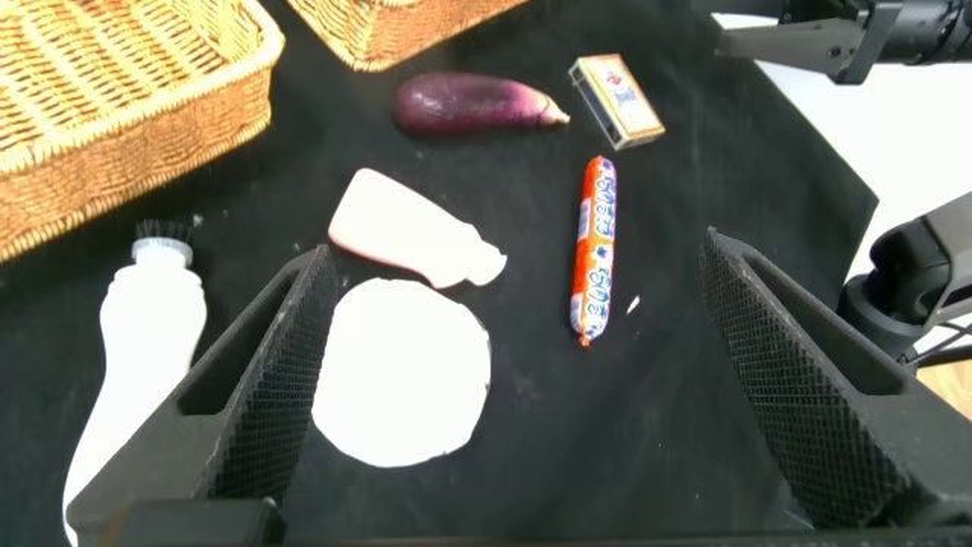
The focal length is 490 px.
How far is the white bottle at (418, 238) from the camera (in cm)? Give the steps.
Actual span ≈ 11.1 cm
Endpoints: (342, 201), (496, 277)
Apparent span = sqrt((496 - 342)^2 + (277 - 201)^2) = 172 px
Depth = focal length * actual span / apparent span = 490 * 11.1 / 172 = 31.6 cm
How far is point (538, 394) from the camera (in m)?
0.330
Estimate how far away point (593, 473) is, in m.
0.324
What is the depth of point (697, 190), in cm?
50.2
